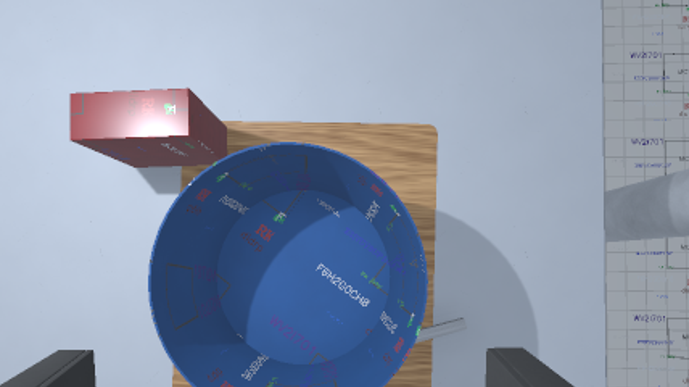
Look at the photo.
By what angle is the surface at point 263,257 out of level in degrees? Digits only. 0
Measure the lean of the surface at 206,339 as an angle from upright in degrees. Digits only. 9
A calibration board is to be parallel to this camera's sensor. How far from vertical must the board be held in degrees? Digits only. 83
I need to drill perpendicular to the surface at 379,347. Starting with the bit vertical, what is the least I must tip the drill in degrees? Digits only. 81
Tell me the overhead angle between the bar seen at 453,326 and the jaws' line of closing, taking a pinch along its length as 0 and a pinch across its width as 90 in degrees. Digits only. 15
